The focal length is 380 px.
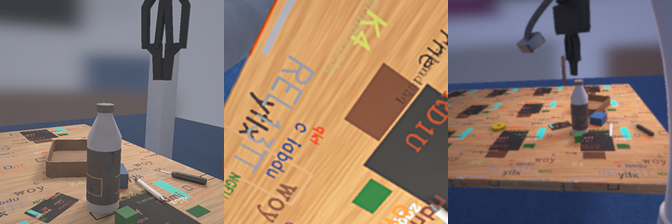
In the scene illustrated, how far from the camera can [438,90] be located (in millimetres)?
319

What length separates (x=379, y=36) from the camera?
0.313 metres

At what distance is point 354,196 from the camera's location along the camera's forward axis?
15.14 inches

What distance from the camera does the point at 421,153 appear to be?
0.347 metres

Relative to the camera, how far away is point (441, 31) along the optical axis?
0.983 feet
